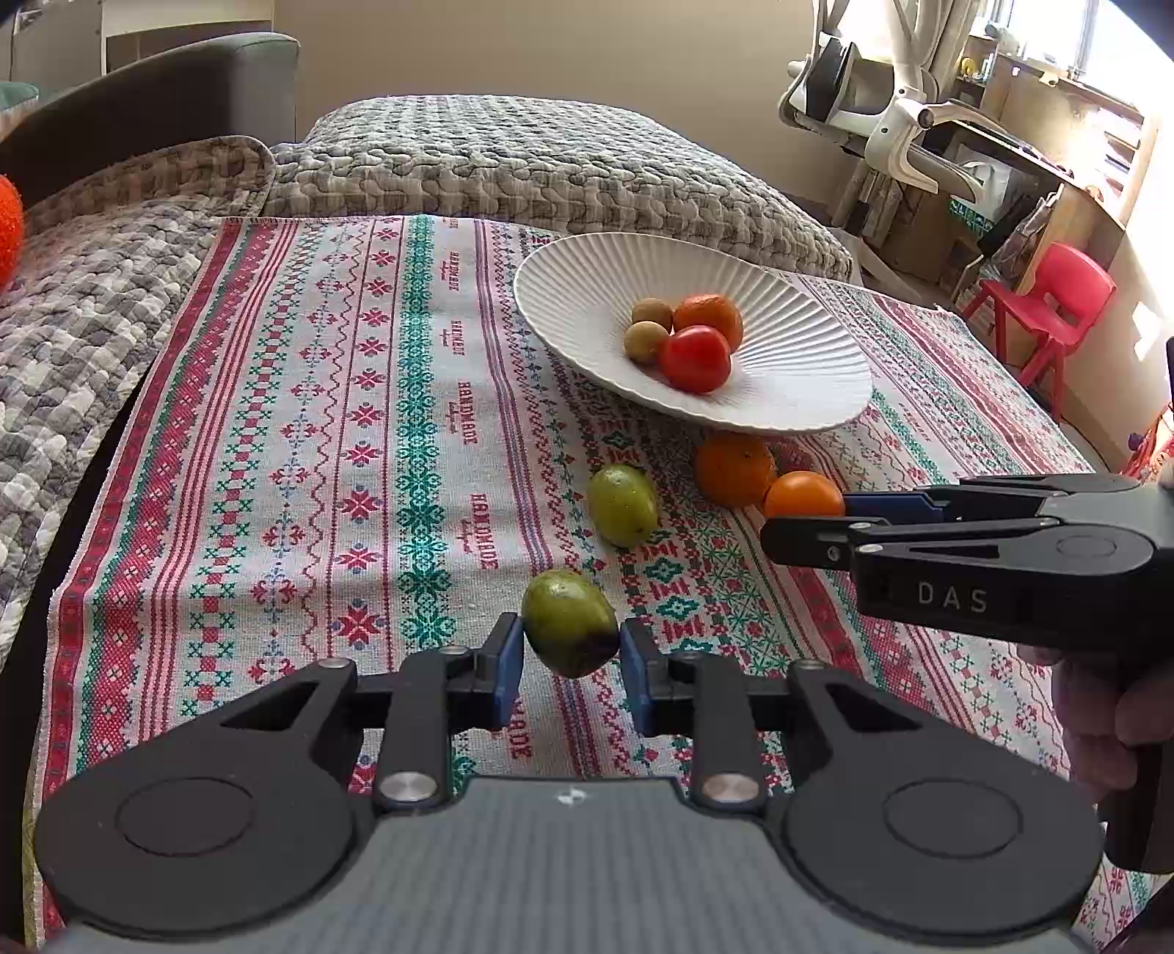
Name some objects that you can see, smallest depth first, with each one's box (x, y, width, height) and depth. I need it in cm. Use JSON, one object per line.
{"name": "orange fruit", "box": [762, 471, 84, 48], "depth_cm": 19.8}
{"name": "patterned tablecloth", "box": [34, 216, 1051, 589], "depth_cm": 23.4}
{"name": "orange fruit", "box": [695, 433, 82, 76], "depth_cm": 23.4}
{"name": "red tomato", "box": [658, 325, 73, 69], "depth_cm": 27.3}
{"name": "small brown fruit", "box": [624, 321, 46, 44], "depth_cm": 28.9}
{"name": "orange fruit", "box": [673, 294, 70, 59], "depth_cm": 29.0}
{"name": "white plate", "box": [514, 233, 358, 202], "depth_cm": 30.3}
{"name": "small brown fruit", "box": [632, 298, 42, 34], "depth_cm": 30.8}
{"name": "gray quilted blanket", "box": [266, 95, 585, 185], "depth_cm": 41.3}
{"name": "white office chair", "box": [779, 0, 228, 203], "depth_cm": 90.5}

